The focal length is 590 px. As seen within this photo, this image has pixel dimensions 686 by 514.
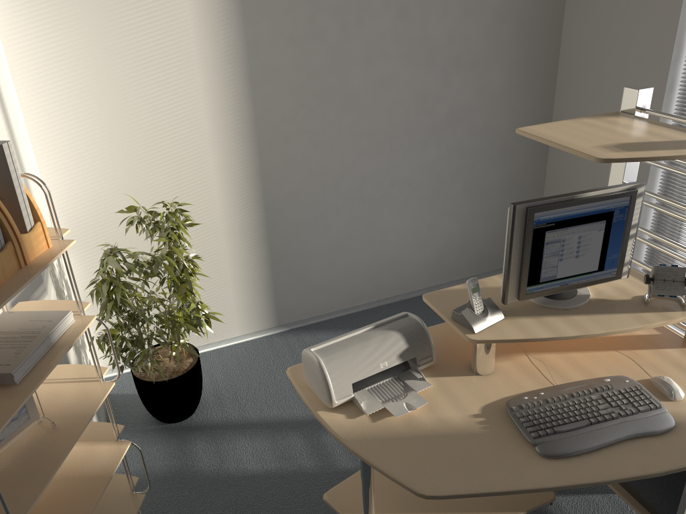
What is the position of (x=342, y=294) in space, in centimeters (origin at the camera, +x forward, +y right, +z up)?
(375, 0, -24)

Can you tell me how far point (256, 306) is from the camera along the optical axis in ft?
11.6

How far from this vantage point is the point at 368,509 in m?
2.01

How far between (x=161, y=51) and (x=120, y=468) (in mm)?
1941

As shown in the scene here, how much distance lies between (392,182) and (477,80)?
30.5 inches

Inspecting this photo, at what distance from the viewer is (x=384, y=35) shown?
3169mm

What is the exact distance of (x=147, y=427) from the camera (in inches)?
116

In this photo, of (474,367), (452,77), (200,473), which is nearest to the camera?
(474,367)

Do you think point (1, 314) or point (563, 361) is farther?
point (563, 361)

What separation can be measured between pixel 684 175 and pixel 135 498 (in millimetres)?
2231

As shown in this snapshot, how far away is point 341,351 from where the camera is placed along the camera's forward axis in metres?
1.96

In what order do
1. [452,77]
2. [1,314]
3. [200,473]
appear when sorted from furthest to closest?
[452,77] > [200,473] > [1,314]

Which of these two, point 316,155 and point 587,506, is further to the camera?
point 316,155

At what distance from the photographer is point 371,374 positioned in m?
1.96

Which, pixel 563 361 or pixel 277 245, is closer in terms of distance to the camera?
pixel 563 361

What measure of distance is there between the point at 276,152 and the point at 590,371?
6.34ft

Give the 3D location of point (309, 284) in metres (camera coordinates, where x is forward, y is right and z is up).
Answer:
(3.63, -0.20, -0.17)

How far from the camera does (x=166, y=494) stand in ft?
8.44

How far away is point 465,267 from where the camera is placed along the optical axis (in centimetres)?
406

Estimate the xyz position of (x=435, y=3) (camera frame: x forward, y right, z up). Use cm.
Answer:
(321, 50, 137)

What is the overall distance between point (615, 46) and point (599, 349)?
1.93 meters

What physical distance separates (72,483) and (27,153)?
4.71 feet

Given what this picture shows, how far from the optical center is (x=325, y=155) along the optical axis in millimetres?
3319
